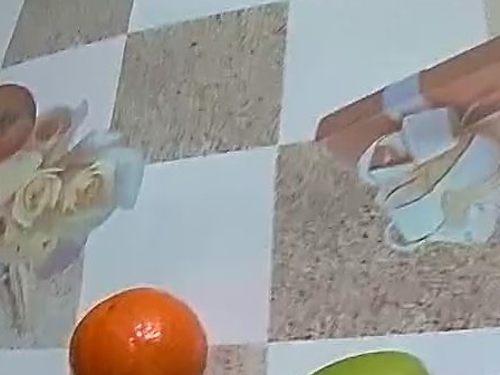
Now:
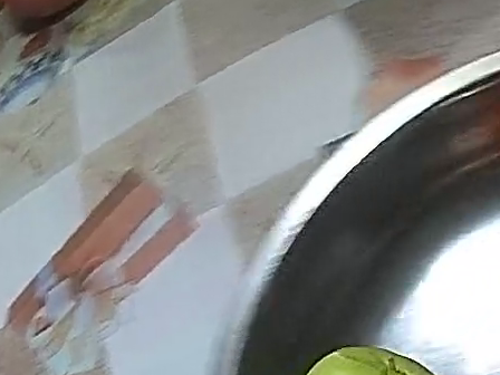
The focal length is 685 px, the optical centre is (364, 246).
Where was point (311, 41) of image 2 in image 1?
out of view
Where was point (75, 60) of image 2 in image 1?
out of view
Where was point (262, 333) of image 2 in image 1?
out of view
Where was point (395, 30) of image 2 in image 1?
out of view
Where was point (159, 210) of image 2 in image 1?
out of view
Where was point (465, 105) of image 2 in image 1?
out of view
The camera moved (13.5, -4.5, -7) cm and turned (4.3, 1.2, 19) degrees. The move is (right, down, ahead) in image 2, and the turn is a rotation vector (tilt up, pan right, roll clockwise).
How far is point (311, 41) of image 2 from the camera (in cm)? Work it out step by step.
Match in image 1: out of view, so can't triangulate
Depth ≈ 26.9 cm
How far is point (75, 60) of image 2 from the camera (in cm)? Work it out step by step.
Match in image 1: out of view, so can't triangulate
Depth ≈ 32.5 cm
